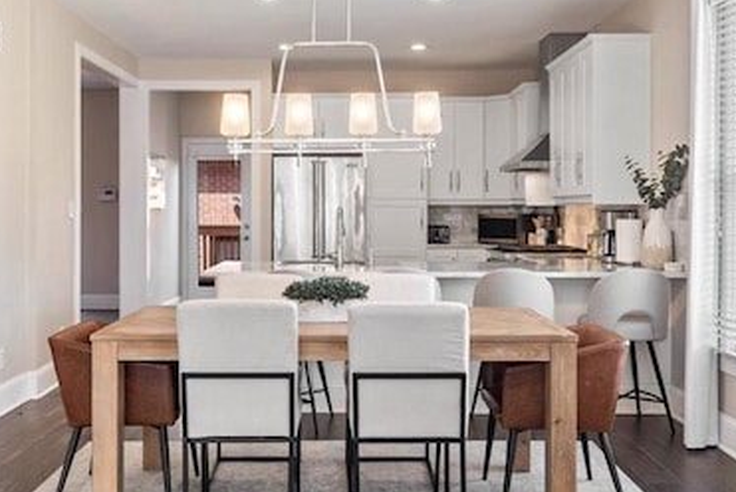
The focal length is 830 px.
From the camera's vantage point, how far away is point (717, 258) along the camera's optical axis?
14.2ft

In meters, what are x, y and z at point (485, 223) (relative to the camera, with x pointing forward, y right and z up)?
(8.49, 1.18, 0.24)

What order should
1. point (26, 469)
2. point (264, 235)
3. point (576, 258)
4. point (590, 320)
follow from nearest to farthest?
point (26, 469) → point (590, 320) → point (576, 258) → point (264, 235)

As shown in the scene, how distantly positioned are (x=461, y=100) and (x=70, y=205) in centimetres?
402

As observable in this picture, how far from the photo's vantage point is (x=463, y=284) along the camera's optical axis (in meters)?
5.09

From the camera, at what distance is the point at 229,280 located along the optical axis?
426 centimetres

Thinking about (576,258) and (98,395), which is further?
(576,258)

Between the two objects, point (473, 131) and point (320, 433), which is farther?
point (473, 131)

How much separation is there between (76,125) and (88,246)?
4335mm

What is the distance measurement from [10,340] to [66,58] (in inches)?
81.9

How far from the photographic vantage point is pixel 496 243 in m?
8.24

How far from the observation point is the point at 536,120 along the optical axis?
723 centimetres

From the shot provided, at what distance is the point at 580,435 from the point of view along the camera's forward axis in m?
3.42

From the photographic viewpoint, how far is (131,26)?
20.7 ft

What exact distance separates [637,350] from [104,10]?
427 cm

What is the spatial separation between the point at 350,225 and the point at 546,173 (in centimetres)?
191

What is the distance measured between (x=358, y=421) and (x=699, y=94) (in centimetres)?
255

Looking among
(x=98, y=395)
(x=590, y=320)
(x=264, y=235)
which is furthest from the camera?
(x=264, y=235)

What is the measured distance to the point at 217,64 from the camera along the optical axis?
776cm

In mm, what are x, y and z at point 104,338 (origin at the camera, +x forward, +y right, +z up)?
(3075, -982, -342)

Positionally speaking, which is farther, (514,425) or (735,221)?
(735,221)

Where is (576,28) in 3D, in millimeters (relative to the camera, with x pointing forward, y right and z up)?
(6652, 1672, 1749)

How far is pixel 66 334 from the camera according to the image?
132 inches
